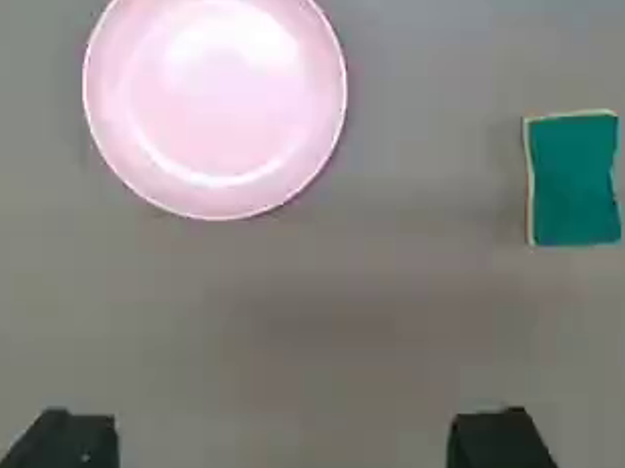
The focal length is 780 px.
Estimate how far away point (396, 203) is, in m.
0.617
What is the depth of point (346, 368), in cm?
63.8
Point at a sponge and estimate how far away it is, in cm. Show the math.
Location: (569, 147)
Opposite edges: (570, 113), (573, 246)
Size in the image = sqrt((573 - 570)^2 + (246 - 113)^2) = 133 px
Actual size ≈ 10.3 cm
Depth = focal length * actual size / size in the image = 780 * 10.3 / 133 = 60.4 cm
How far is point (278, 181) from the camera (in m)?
0.600
